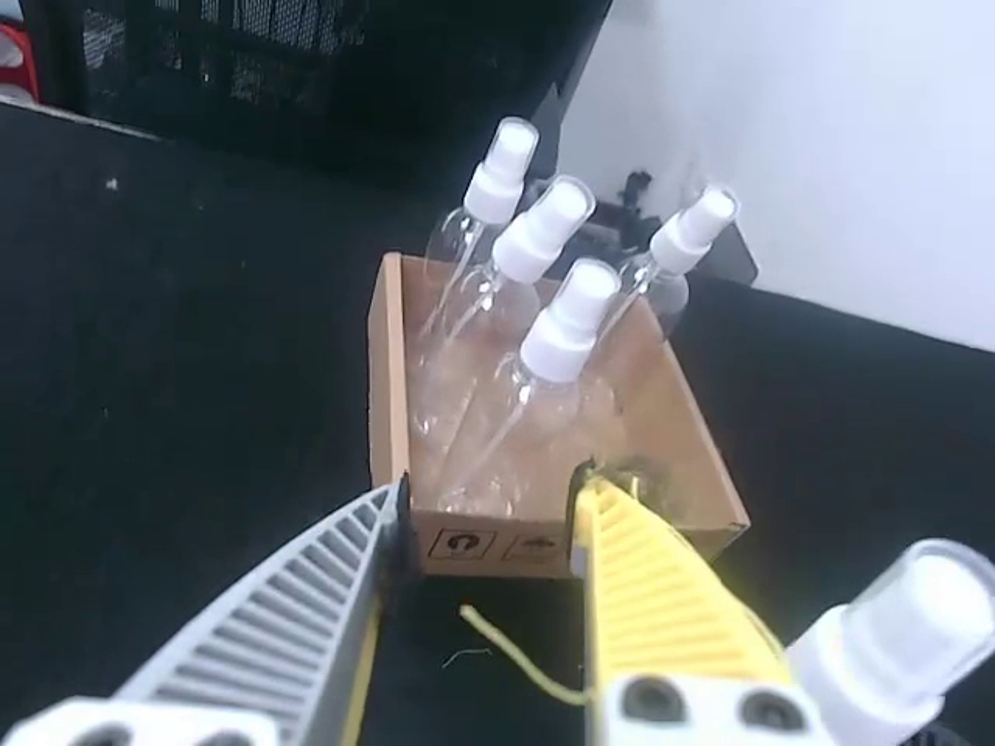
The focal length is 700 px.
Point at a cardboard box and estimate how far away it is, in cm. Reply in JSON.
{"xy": [523, 544], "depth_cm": 28.9}
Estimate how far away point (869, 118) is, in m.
1.077
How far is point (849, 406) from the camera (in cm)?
48.7
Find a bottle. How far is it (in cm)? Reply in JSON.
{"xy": [526, 403], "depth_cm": 26.8}
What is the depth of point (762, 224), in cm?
135.4
